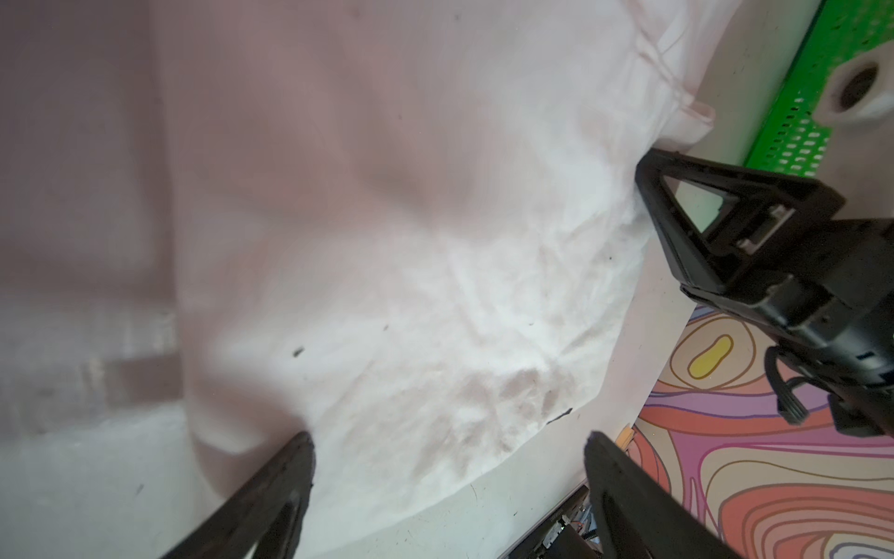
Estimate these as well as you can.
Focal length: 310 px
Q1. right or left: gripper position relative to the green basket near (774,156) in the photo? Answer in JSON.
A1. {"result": "left"}

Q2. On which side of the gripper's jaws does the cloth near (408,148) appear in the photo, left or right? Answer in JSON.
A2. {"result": "left"}

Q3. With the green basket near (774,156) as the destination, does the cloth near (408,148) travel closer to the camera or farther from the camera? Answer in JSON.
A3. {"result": "farther"}

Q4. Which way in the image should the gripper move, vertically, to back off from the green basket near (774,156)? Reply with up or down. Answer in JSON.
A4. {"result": "down"}

